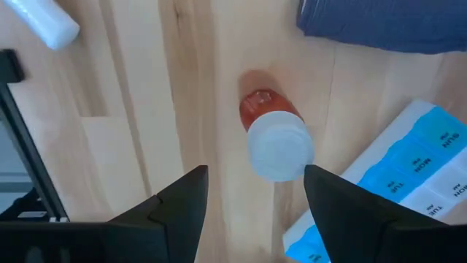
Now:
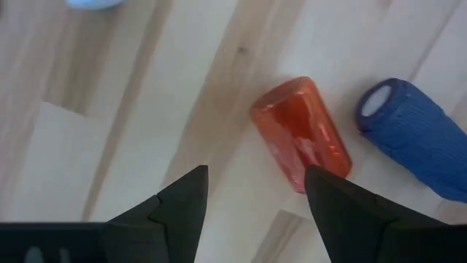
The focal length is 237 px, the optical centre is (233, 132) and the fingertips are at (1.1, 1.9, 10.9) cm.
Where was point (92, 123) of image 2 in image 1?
[115, 119]
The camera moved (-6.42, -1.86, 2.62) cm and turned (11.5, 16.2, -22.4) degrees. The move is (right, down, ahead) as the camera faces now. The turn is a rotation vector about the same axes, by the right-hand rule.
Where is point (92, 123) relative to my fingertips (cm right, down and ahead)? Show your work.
In image 1: (115, 119)
Lens distortion: small
Without the rotation = (115, 119) rotated by (-11.5, -16.2, 22.4) degrees = (27, 100)
Disparity in x = 27 - 92 = -65 px
Pixels from centre = 27 - 233 = -206 px
Depth = (focal length * move right - pixels from centre * move ahead) / disparity = (237 * (-6.42) - (-206) * 2.62) / (-65) = (-1521.54 - (-539.72)) / (-65) = -981.82 / (-65) = 15.1 cm
Right of the camera = (x - centre x) * depth / focal length = (92 - 233) * 15.1 / 237 = -9.0 cm
Down from the camera = (y - centre y) * depth / focal length = (123 - 132) * 15.1 / 237 = -0.6 cm
Offset = (right, down, depth) - fingertips = (-9.0, -0.6, 15.1) - (1.1, 1.9, 10.9) = (-10.1, -2.5, 4.2) cm
Would the fingertips close on that exact spot? no
